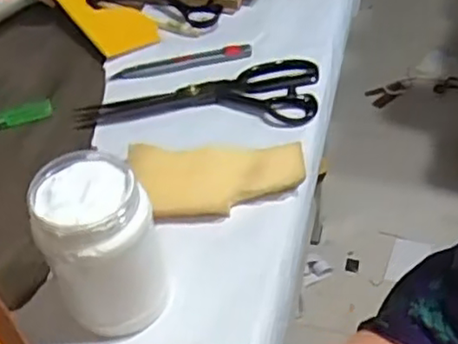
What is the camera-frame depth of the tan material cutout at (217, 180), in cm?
58.0
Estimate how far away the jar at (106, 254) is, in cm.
46.5
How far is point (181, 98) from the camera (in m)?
0.661
